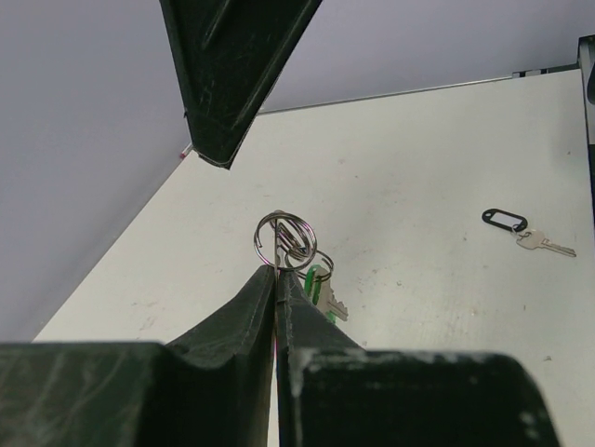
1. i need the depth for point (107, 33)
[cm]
74.3 cm
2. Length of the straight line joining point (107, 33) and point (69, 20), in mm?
74 mm
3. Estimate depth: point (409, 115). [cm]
66.6 cm
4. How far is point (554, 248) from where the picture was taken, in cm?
39.7 cm
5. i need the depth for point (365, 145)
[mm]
647 mm
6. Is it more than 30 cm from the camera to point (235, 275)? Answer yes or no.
yes
